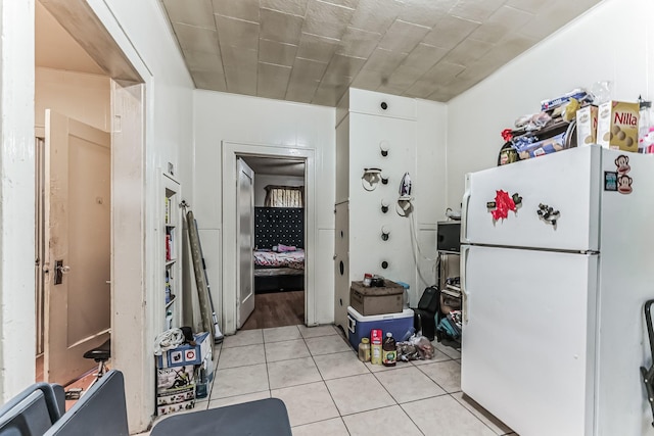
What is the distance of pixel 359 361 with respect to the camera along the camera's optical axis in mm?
2566

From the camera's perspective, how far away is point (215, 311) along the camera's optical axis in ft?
10.3

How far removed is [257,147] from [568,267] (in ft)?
9.82

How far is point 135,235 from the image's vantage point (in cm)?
165

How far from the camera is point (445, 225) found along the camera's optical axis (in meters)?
2.90

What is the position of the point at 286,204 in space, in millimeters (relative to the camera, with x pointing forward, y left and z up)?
(7344, 1069, 352)

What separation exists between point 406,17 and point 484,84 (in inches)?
53.7

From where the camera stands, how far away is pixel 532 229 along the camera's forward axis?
1.52 m

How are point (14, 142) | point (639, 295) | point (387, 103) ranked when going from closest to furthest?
point (14, 142) < point (639, 295) < point (387, 103)

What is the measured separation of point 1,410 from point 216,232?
2782 millimetres

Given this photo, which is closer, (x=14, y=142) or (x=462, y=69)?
(x=14, y=142)

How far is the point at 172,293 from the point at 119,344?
668 millimetres

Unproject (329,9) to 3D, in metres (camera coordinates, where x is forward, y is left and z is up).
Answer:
(1.96, -0.02, 1.48)

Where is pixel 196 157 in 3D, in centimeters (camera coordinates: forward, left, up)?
(313, 147, 68)

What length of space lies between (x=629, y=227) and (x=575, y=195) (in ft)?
1.10

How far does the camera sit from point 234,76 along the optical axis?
112 inches

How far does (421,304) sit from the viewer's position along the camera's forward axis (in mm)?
3178

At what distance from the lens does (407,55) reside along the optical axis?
252 centimetres

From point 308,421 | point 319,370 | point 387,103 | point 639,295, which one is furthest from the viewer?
point 387,103

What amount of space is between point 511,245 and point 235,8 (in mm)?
2397

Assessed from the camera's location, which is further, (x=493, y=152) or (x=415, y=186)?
(x=415, y=186)

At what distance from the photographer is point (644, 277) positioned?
141 centimetres

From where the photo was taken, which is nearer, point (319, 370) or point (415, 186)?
point (319, 370)
